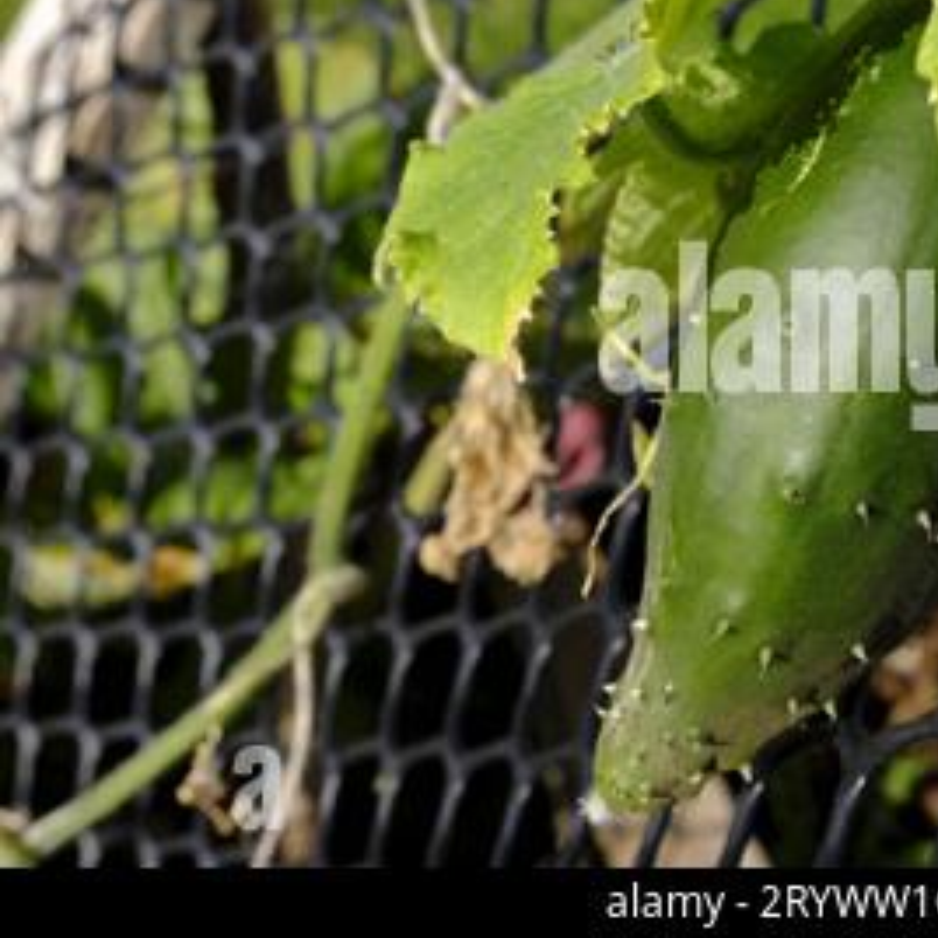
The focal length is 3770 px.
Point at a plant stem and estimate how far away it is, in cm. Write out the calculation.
Position in the image: (355, 435)
Endpoints: (313, 575), (397, 295)
Span in the image = √((397 - 313)² + (575 - 295)²) = 292 px
Actual span ≈ 5.5 cm
Depth = focal length · actual span / span in the image = 3770 · 5.5 / 292 = 71.0 cm
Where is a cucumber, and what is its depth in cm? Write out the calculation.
Position in the image: (827, 463)
Endpoints: (673, 799), (925, 92)
Span in the image = √((925 - 673)² + (799 - 92)²) = 751 px
Actual span ≈ 9.5 cm
Depth = focal length · actual span / span in the image = 3770 · 9.5 / 751 = 47.7 cm
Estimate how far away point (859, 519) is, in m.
0.474
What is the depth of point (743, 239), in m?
0.481
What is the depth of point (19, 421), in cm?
86.4
